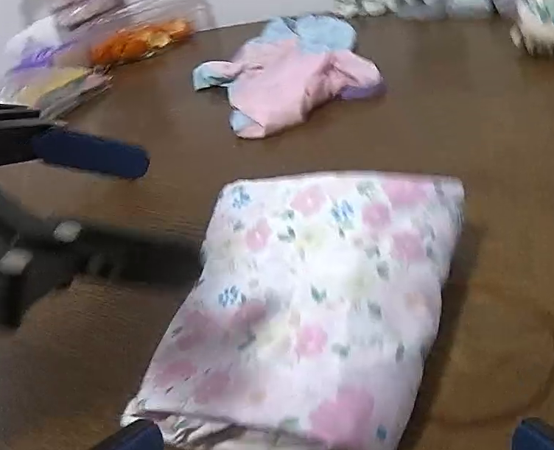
<question>Distance, the surface at (238, 113) to the surface at (435, 60)?</question>
<answer>19.9 cm</answer>
<question>Okay, the surface at (482, 290) versus the surface at (301, 96): which one's closer to the camera?</question>
<answer>the surface at (482, 290)</answer>
<question>Report the depth value at the surface at (353, 136).</question>
<answer>41.0 cm</answer>
<question>The surface at (435, 60) is how far from the camera?</question>
<answer>51.1 cm</answer>
<question>Distance of the surface at (293, 55) from the lens?</question>
<answer>54.4 cm</answer>
<question>How far is the surface at (293, 55) from the surface at (19, 150)?</question>
<answer>37.1 cm</answer>
<question>Let me know the depth of the surface at (238, 113).</question>
<answer>48.7 cm</answer>
